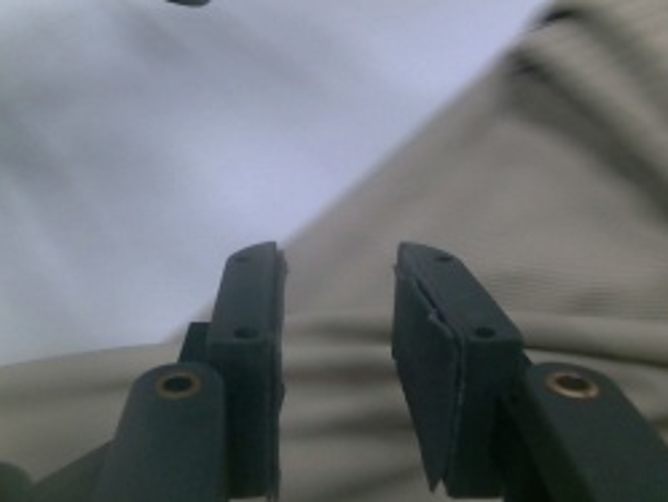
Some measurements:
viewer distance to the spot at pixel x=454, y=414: 7.5 centimetres
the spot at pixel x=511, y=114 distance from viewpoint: 20.0 centimetres
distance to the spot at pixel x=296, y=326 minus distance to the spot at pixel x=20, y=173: -4.4 centimetres
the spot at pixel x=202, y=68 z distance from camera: 22.7 centimetres
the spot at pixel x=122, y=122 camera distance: 21.4 centimetres
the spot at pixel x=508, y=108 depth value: 20.1 centimetres
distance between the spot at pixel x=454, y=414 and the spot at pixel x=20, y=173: 18.9 centimetres
